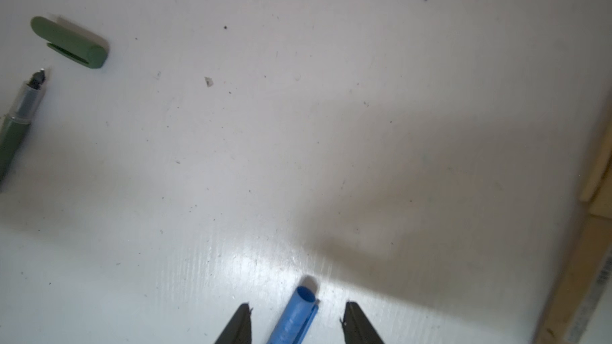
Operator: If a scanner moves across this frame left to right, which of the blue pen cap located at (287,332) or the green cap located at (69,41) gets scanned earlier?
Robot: the green cap
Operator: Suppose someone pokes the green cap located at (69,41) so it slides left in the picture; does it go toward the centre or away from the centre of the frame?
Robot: away from the centre
